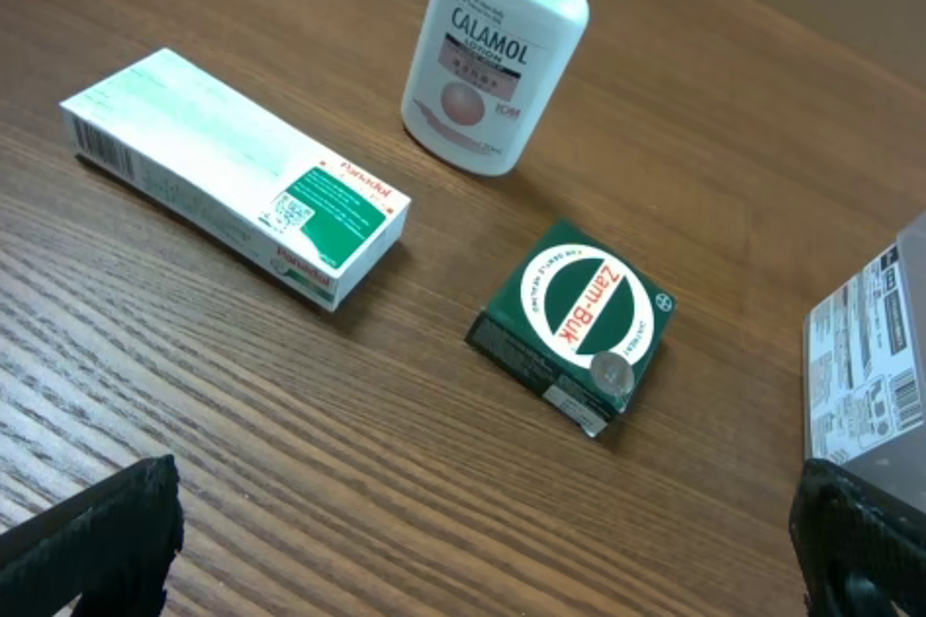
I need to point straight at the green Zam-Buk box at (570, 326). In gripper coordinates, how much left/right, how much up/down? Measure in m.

right: 0.030 m and down: 0.054 m

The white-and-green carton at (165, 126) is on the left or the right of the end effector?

left

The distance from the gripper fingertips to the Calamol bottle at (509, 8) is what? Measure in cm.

19.4 cm

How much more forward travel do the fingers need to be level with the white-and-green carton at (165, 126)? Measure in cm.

15.9 cm

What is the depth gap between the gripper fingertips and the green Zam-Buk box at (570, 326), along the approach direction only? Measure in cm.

13.5 cm

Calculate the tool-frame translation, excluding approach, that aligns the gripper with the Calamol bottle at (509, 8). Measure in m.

right: 0.007 m and up: 0.054 m

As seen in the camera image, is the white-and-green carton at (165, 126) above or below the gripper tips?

above

